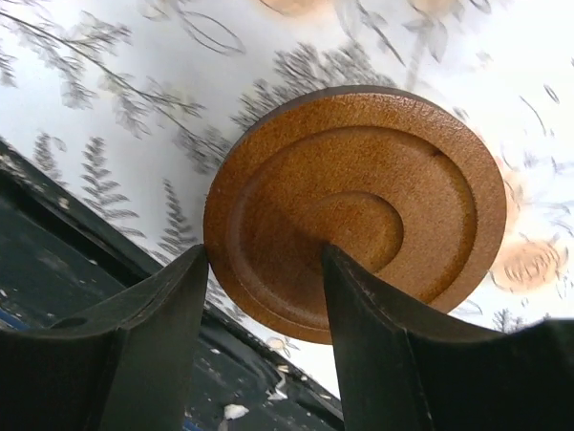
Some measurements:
Tell the distance of the fingers tips to the bare brown saucer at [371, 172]. (Unit: cm) A rough figure will do.
5
